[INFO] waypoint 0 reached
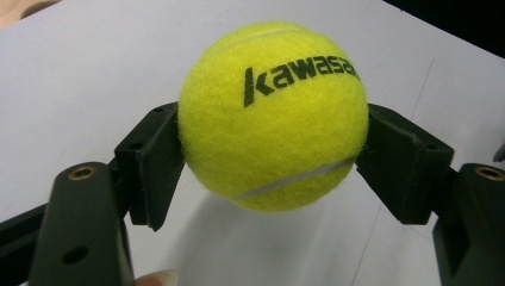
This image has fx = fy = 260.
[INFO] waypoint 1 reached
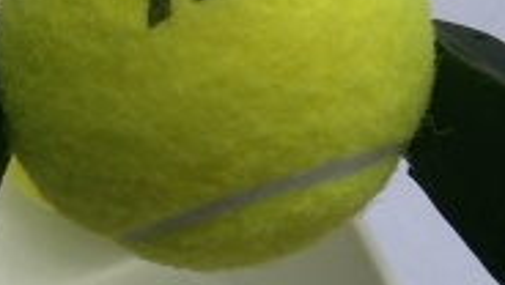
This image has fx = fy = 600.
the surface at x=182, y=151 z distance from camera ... 7.6 cm
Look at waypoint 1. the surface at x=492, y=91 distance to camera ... 9.1 cm
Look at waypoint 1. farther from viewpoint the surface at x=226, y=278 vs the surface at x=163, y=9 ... the surface at x=226, y=278
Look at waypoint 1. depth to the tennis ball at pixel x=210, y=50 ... 7.3 cm
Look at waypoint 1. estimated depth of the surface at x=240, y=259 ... 8.9 cm
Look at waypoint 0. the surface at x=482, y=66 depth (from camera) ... 26.9 cm
